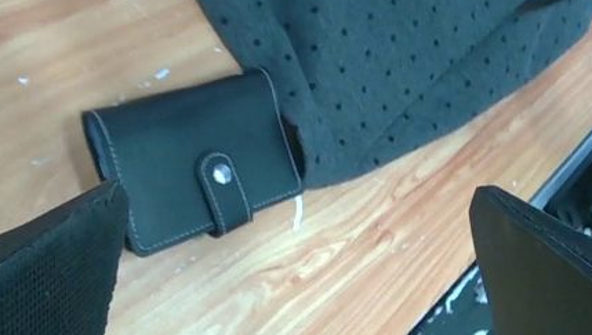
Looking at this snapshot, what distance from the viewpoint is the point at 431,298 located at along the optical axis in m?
0.398

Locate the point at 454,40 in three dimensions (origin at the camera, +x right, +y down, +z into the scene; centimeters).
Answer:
(10.9, -8.8, 40.4)

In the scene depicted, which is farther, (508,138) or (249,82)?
(508,138)

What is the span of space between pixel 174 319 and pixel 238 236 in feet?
0.178

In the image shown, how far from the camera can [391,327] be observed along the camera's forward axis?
0.376m

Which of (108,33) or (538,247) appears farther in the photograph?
(108,33)

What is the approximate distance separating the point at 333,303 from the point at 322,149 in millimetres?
91

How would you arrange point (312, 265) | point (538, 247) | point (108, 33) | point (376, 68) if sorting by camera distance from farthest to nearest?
point (376, 68)
point (312, 265)
point (108, 33)
point (538, 247)

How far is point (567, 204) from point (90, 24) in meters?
0.394

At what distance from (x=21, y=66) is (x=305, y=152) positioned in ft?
0.495

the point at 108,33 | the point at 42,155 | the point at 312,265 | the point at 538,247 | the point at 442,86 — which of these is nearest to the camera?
the point at 538,247

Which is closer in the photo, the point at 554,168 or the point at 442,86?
the point at 442,86

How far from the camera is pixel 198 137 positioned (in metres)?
0.306

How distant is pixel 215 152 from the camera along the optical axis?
12.07 inches

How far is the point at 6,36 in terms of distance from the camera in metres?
0.281

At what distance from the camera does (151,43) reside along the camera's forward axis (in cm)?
32.1

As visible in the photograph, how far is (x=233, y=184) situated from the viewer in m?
0.308

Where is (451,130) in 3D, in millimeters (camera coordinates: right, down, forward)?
(109, -27, 415)

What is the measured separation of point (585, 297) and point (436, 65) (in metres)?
0.328

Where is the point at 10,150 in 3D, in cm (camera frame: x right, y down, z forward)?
(-13.2, -0.8, 27.5)

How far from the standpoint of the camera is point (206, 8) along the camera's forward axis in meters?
0.337

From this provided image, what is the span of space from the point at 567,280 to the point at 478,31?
35.0 cm

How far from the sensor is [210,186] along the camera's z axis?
0.300 m
